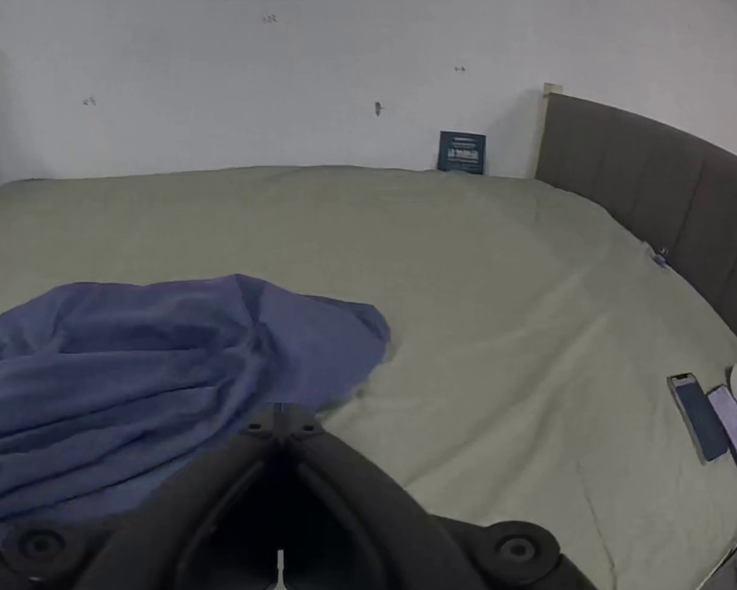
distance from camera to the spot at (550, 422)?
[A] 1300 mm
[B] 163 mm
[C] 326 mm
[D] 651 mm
[C]
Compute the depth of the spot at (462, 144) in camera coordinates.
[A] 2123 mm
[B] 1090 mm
[B]
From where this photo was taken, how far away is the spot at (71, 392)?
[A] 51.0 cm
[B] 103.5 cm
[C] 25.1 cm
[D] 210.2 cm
[C]
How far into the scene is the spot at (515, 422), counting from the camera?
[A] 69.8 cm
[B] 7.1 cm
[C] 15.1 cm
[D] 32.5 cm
[D]
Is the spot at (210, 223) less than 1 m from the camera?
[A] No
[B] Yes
[B]
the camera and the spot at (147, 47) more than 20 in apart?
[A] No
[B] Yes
[B]
